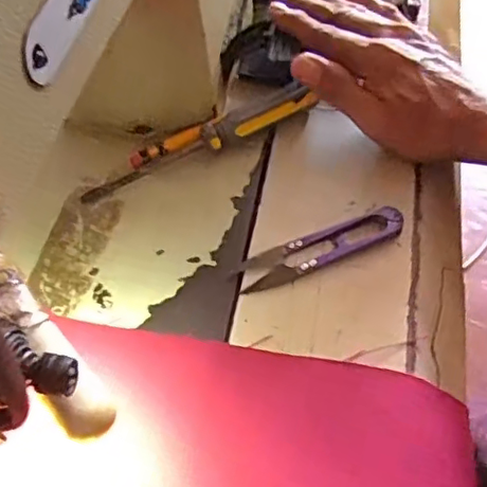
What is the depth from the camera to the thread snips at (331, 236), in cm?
35.6
